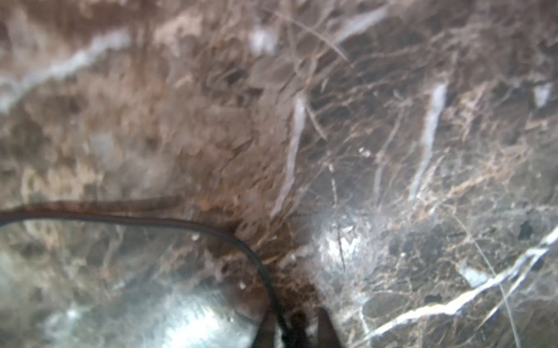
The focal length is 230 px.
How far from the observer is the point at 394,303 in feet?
0.324

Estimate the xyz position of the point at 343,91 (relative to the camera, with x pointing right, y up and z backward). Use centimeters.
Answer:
(2.3, 2.7, -8.2)

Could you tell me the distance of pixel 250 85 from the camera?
0.260 feet

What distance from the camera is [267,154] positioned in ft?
0.274

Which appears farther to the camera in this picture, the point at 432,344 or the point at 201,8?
the point at 432,344

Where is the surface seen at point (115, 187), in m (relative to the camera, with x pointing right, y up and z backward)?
(-0.055, -0.004, -0.082)

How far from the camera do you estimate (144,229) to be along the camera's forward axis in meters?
0.085

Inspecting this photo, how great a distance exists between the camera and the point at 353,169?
0.087 m

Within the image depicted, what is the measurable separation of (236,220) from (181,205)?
2.0cm

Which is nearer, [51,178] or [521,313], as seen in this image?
[51,178]

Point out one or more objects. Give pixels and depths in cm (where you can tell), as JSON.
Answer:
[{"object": "thin black cable", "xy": [109, 219]}, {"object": "brown marble tabletop", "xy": [431, 153], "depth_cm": 8.8}]

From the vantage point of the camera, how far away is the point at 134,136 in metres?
0.079

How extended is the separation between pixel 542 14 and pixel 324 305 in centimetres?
13.4

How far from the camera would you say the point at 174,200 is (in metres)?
0.084

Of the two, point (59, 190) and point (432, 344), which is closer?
point (59, 190)

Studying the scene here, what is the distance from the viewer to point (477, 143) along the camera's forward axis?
0.291ft

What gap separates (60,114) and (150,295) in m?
0.064

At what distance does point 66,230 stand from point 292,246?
7.9cm
